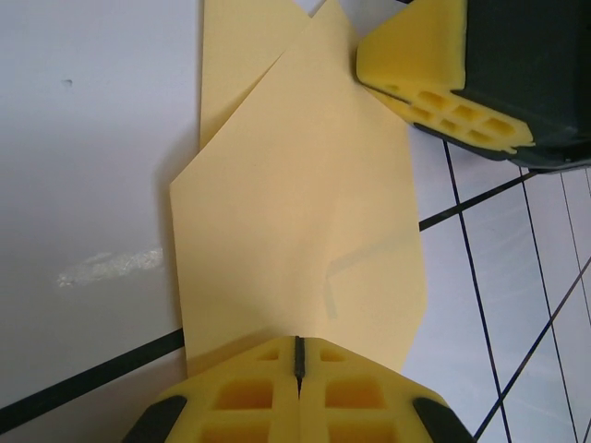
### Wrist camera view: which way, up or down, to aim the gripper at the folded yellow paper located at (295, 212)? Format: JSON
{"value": "up"}

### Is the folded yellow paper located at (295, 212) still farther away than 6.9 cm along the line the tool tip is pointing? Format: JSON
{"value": false}

